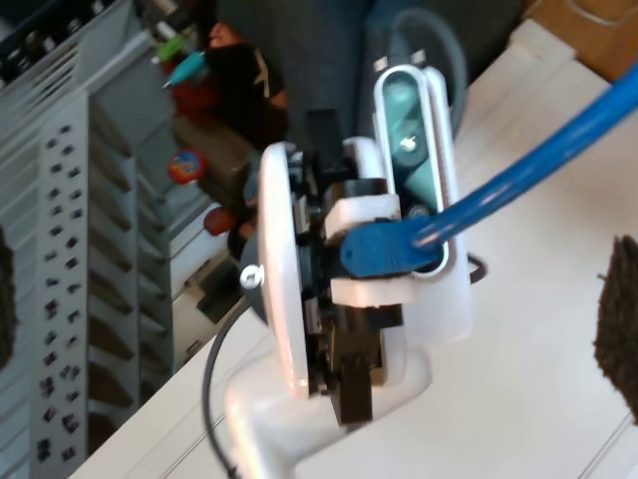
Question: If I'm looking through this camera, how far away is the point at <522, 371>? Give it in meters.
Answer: about 1.56 meters

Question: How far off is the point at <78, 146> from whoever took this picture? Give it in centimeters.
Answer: about 352 centimeters

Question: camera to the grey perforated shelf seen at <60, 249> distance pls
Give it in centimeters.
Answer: about 318 centimeters

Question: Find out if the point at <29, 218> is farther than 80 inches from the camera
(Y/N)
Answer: Y

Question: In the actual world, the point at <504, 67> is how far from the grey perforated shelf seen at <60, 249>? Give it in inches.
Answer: about 94 inches

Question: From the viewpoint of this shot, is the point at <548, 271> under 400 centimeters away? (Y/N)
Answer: Y

